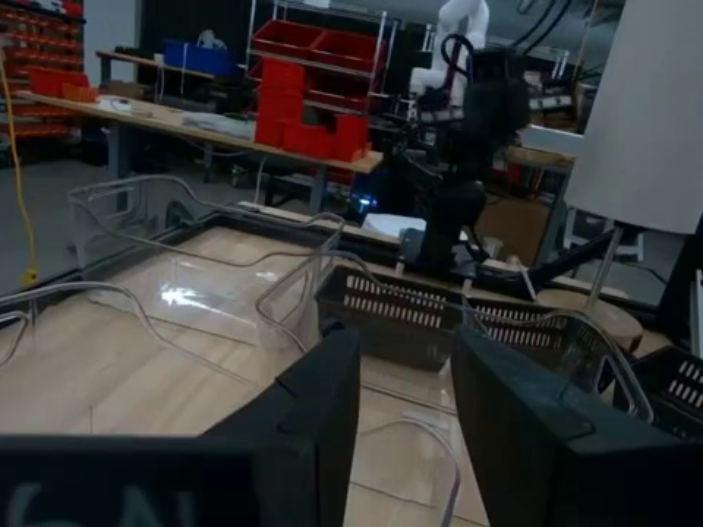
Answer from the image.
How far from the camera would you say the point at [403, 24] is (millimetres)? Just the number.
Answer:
3264
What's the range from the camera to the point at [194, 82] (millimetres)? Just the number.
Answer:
3569
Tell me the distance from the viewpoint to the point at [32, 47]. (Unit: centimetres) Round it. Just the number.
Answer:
361
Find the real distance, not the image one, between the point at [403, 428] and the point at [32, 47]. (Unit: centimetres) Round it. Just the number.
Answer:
438
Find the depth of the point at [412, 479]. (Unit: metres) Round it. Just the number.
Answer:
0.32
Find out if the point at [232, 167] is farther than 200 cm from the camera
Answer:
Yep
